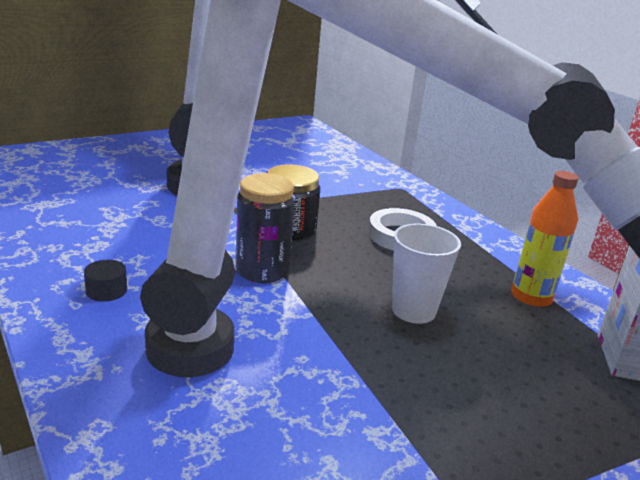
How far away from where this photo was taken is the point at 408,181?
1.250 metres

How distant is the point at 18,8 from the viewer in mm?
1141

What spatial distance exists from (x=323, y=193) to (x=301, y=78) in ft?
1.526

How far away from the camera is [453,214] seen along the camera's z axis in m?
1.132

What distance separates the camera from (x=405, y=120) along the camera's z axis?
2.227 meters

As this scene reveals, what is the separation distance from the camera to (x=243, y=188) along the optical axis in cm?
82.3

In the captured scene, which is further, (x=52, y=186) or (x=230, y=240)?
(x=52, y=186)

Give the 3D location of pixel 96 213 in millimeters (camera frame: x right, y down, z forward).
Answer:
(-355, -42, 1016)

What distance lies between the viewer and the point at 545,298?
88.2 cm

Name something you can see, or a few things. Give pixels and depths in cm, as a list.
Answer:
- cup (421, 270): 77.7 cm
- cap (105, 280): 79.3 cm

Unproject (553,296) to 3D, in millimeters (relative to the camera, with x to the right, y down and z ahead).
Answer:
(324, 79, 890)

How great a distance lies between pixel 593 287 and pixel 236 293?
1.721 feet

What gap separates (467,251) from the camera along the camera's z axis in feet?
3.320

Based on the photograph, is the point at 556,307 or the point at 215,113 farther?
the point at 556,307

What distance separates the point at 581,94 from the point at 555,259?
320mm

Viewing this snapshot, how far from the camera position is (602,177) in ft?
1.940

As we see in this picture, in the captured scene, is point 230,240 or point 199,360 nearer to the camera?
point 199,360

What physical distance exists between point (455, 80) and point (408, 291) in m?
0.303
